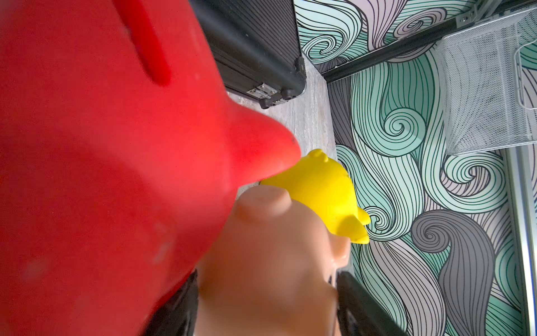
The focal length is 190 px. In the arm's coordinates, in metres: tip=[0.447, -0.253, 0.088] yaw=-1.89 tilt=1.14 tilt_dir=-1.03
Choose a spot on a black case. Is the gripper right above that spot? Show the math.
Black case: pixel (250, 32)
Going straight down, the gripper lands at: (264, 278)
Offset right in the image: about 0.000 m
Offset up in the image: about 0.163 m
Image right, in the arm's axes = (cos(yaw), sin(yaw)) = (cos(-1.89), sin(-1.89)) = (-0.314, -0.949)
Image up, in the arm's axes = (-sin(yaw), cos(yaw)) = (0.949, -0.314)
Move = offset right * image right + offset up * image up = 0.000 * (-0.314, -0.949) + 0.163 * (0.949, -0.314) = (0.155, -0.051) m
New position = tip + move = (0.447, -0.253) + (0.155, -0.051) = (0.602, -0.304) m
Length of the move = sqrt(0.155^2 + (-0.051)^2) = 0.163 m
Lined up (within 0.02 m)? 0.163 >= 0.02, so no
